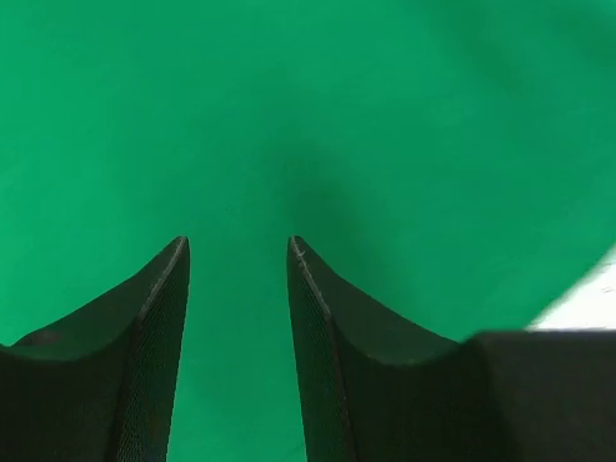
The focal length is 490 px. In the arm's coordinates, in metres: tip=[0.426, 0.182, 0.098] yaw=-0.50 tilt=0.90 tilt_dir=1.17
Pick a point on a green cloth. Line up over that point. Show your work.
Green cloth: pixel (98, 69)
Spot straight below the gripper: (262, 229)
Offset right in the picture ≈ -0.080 m
Offset up in the picture ≈ 0.078 m
Picture right, in the arm's axes = (cos(yaw), sin(yaw)) = (cos(-0.50), sin(-0.50)) = (0.878, -0.479)
Picture up, in the arm's axes = (-sin(yaw), cos(yaw)) = (0.479, 0.878)
Move = offset right × picture right + offset up × picture up = -0.080 × (0.878, -0.479) + 0.078 × (0.479, 0.878) = (-0.033, 0.107) m
New position = tip + move = (0.426, 0.182) + (-0.033, 0.107) = (0.393, 0.289) m
Distance to move = √((-0.033)² + 0.107²) = 0.112 m
Lined up to begin with (within 0.02 m)? 0.112 ≥ 0.02, so no
